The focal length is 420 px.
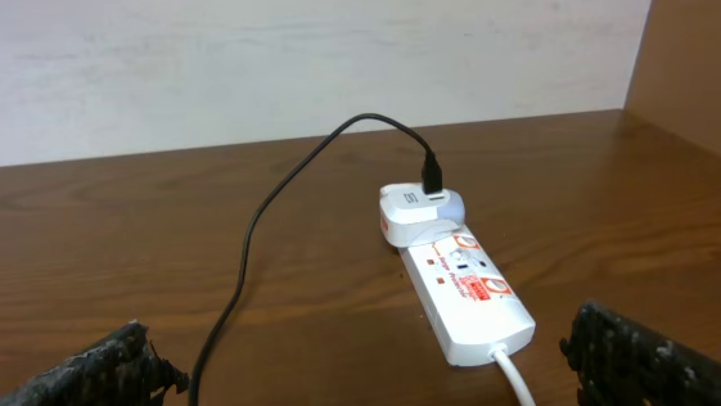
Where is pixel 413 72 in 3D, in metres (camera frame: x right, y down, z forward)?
(0.075, -0.188, 0.601)

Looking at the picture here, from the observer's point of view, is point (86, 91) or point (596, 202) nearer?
point (596, 202)

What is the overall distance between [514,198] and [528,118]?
0.259m

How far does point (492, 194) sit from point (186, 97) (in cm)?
41.8

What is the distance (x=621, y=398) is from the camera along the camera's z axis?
8.0cm

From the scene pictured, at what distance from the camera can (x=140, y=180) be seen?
0.519 m

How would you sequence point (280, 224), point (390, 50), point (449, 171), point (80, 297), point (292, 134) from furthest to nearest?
point (292, 134) > point (390, 50) > point (449, 171) > point (280, 224) > point (80, 297)

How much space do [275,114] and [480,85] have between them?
0.308 metres

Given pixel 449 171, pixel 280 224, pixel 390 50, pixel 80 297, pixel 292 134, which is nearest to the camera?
pixel 80 297

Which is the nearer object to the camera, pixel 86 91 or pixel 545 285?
pixel 545 285

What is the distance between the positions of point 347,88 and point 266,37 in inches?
5.08

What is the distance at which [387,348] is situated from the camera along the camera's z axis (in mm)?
298

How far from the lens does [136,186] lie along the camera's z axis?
19.92 inches

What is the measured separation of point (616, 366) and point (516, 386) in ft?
0.661

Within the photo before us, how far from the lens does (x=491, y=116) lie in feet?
2.175

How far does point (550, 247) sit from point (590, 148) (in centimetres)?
25.4

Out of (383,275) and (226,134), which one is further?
(226,134)

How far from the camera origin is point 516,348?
28.5 centimetres

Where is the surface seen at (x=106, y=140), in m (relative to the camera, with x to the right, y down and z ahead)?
(-0.357, -0.087, 0.569)

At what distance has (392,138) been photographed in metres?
0.616

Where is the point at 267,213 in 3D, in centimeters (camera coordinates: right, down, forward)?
(-10.1, 1.2, 45.0)

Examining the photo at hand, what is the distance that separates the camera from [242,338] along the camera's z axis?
0.307 meters

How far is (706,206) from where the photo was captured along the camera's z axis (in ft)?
1.474
